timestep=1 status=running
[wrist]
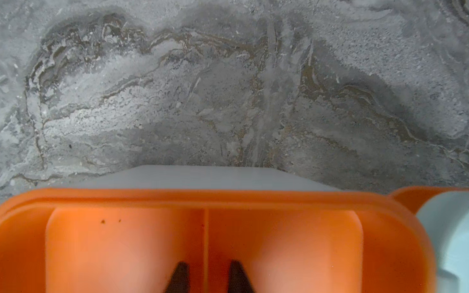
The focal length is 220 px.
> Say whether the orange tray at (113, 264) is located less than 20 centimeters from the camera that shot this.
yes
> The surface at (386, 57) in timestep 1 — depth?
22.3 centimeters
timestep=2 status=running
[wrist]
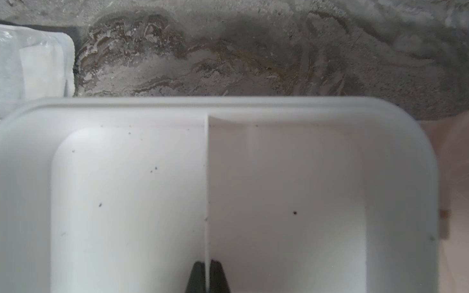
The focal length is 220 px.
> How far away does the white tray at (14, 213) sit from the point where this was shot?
8.2 centimeters
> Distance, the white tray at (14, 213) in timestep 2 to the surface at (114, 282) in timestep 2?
5.2 centimeters
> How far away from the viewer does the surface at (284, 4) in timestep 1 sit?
21.1 centimeters
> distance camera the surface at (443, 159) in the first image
23.0 centimeters
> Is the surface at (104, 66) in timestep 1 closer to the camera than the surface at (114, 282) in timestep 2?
no
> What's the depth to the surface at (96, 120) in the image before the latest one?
18.7 centimeters
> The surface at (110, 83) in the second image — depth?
20.0 centimeters
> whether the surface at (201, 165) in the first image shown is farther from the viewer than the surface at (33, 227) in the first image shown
yes
